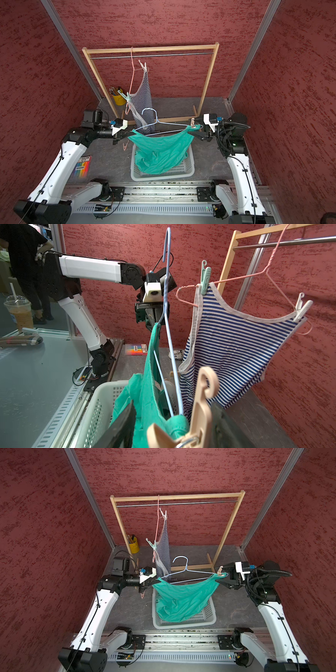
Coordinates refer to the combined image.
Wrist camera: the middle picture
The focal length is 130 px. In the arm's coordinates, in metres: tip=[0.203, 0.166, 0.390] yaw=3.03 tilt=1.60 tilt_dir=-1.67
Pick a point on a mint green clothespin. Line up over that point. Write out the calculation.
Mint green clothespin: pixel (205, 281)
Going straight down, the gripper lands at: (170, 417)
Offset right in the image ≈ 0.061 m
Offset up in the image ≈ 0.270 m
Image right, in the arm's axes = (cos(yaw), sin(yaw)) = (cos(3.03), sin(3.03)) = (-0.994, 0.111)
Image up, in the arm's axes = (-sin(yaw), cos(yaw)) = (-0.111, -0.994)
Move = offset right × image right + offset up × image up = 0.061 × (-0.994, 0.111) + 0.270 × (-0.111, -0.994) = (-0.091, -0.262) m
Goal = tip + move = (0.203, 0.166) + (-0.091, -0.262) = (0.112, -0.096) m
Distance to move = √((-0.091)² + (-0.262)²) = 0.277 m
Lined up already (within 0.02 m)? 0.277 ≥ 0.02, so no
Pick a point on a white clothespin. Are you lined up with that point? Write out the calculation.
White clothespin: pixel (302, 309)
Going straight down, the gripper lands at: (170, 417)
Offset right in the image ≈ 0.331 m
Offset up in the image ≈ 0.277 m
Image right, in the arm's axes = (cos(yaw), sin(yaw)) = (cos(3.03), sin(3.03)) = (-0.994, 0.111)
Image up, in the arm's axes = (-sin(yaw), cos(yaw)) = (-0.111, -0.994)
Move = offset right × image right + offset up × image up = 0.331 × (-0.994, 0.111) + 0.277 × (-0.111, -0.994) = (-0.360, -0.239) m
Goal = tip + move = (0.203, 0.166) + (-0.360, -0.239) = (-0.157, -0.073) m
Distance to move = √((-0.360)² + (-0.239)²) = 0.432 m
Lined up (within 0.02 m)? 0.432 ≥ 0.02, so no
